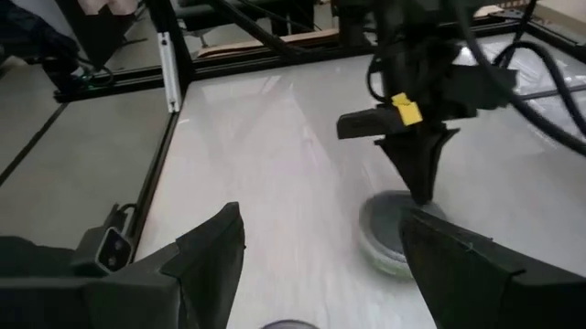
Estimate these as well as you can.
> Work out which of the point at (165,20) and the point at (420,14) is closer to the camera. Answer in JSON.
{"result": "point at (420,14)"}
> How far does the point at (165,20) sit from the point at (392,79)? [millimetres] Answer in JSON.
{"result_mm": 475}
> Not the pixel distance, the real one: how far is the point at (420,14) from the point at (213,105)? [millimetres] Answer in JSON.
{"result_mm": 430}
> Does the point at (537,197) or the point at (213,105) sit farther from the camera? Answer in JSON.
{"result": "point at (213,105)"}
> Which is the far one, the point at (392,79) or the point at (21,32)? Answer in JSON.
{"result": "point at (21,32)"}
